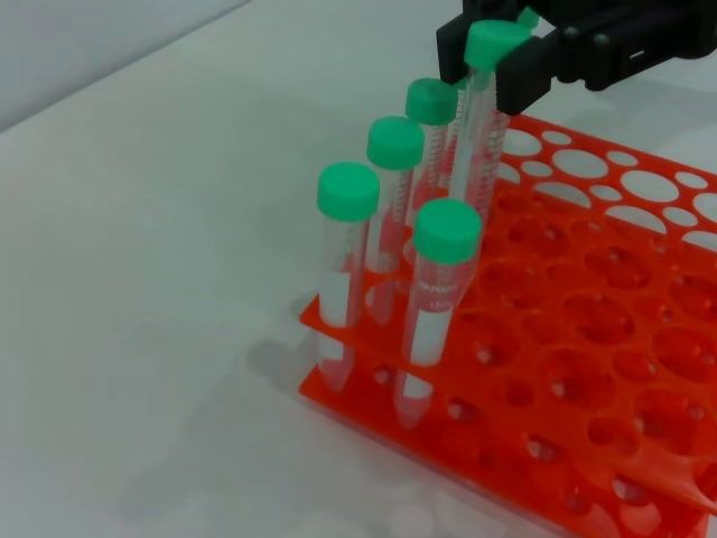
Question: What's the grasp width for the cap seen at (x=449, y=226)?
Answer: The width of the cap seen at (x=449, y=226) is 1.9 centimeters.

